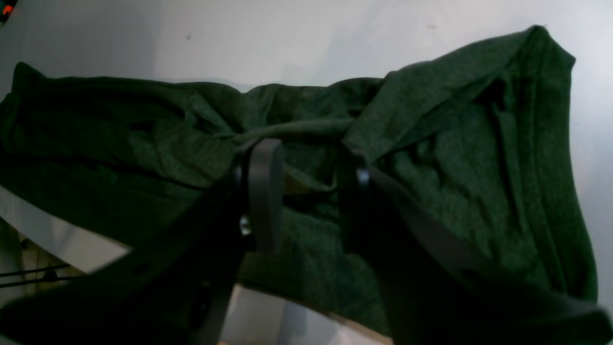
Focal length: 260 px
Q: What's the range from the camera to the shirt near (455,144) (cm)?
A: About 18 cm.
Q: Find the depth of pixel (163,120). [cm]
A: Depth: 24 cm.
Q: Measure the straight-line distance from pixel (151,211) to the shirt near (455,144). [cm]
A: 25 cm or so.
